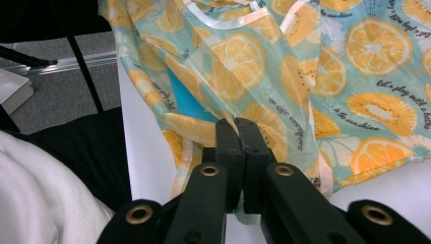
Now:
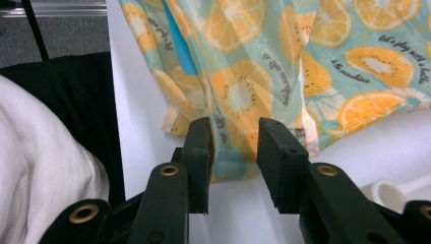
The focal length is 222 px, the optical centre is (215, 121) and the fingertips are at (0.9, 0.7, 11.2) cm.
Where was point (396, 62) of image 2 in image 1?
[398, 108]
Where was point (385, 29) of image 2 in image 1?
[381, 74]
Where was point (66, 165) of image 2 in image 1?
[90, 228]
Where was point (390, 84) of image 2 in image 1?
[396, 132]
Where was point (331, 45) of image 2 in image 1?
[331, 94]
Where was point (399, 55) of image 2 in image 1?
[400, 100]
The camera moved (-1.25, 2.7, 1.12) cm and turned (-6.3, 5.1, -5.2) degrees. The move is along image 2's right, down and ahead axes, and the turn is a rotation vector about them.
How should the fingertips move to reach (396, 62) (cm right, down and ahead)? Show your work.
Same point in image 1: (398, 108)
Lens distortion: small
Without the rotation = (398, 108) rotated by (6.3, -5.1, 5.2) degrees = (370, 100)
Shift in y = 100 - 62 = 38 px
Pixels from centre = 100 - 121 = -21 px
Depth = (focal length * move down - pixels from centre * move ahead) / shift = (222 * 2.7 - (-21) * 1.12) / 38 = (599.4 - (-23.52)) / 38 = 622.92 / 38 = 16.4 cm
Right of the camera ~ 13.6 cm
Down from the camera ~ -4.4 cm
Offset = (right, down, depth) - fingertips = (13.6, -4.4, 16.4) - (0.9, 0.7, 11.2) = (12.7, -5.1, 5.2) cm
Is that point where the fingertips would close? no
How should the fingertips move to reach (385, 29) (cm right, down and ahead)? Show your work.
Same point in image 1: (381, 74)
Lens distortion: small
Without the rotation = (381, 74) rotated by (6.3, -5.1, 5.2) degrees = (360, 66)
Shift in y = 66 - 29 = 37 px
Pixels from centre = 66 - 121 = -55 px
Depth = (focal length * move down - pixels from centre * move ahead) / shift = (222 * 2.7 - (-55) * 1.12) / 37 = (599.4 - (-61.6)) / 37 = 661 / 37 = 17.9 cm
Right of the camera ~ 13.9 cm
Down from the camera ~ -7.5 cm
Offset = (right, down, depth) - fingertips = (13.9, -7.5, 17.9) - (0.9, 0.7, 11.2) = (13.0, -8.2, 6.7) cm
Is that point where the fingertips would close? no
